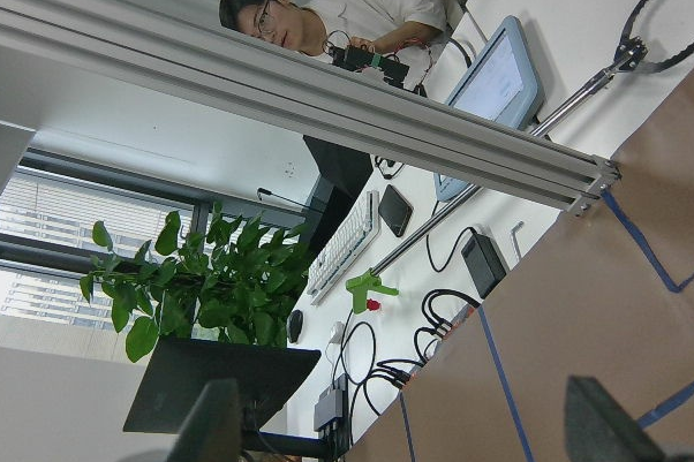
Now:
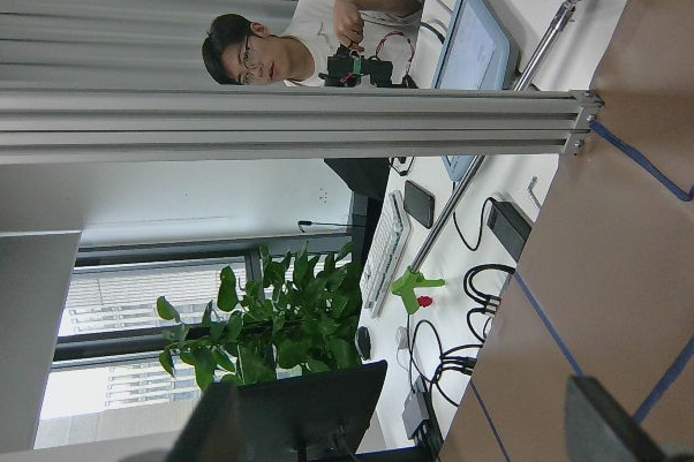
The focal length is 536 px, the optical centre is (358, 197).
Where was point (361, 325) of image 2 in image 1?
[297, 308]
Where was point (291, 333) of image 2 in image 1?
[219, 294]
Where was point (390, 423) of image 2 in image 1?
[298, 410]
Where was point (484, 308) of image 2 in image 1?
[435, 330]
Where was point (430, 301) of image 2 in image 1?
[377, 306]
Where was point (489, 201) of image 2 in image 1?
[469, 230]
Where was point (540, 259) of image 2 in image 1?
[509, 302]
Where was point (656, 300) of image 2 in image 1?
[615, 373]
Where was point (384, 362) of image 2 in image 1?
[318, 352]
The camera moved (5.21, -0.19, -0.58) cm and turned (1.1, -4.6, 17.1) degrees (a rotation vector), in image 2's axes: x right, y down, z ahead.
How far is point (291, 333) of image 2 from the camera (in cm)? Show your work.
Match in image 1: (219, 294)
Lens distortion: small
Without the rotation = (219, 294) rotated by (-1.1, 4.6, -17.1) degrees = (299, 333)
Disparity in x = 299 - 291 = 8 px, too small to triangulate
Depth by eye ≈ 305.0 cm
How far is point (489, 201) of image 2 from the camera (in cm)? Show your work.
Match in image 1: (469, 230)
Lens distortion: small
Without the rotation = (469, 230) rotated by (-1.1, 4.6, -17.1) degrees = (521, 200)
Disparity in x = 521 - 489 = 32 px
Pixels from centre = 521 - 358 = 163 px
Depth = (focal length × move right - pixels from centre × move ahead) / disparity = (536 × 5.21 - 163 × (-0.58)) / 32 = (2792.56 - (-94.54)) / 32 = 2887.1 / 32 = 90.2 cm
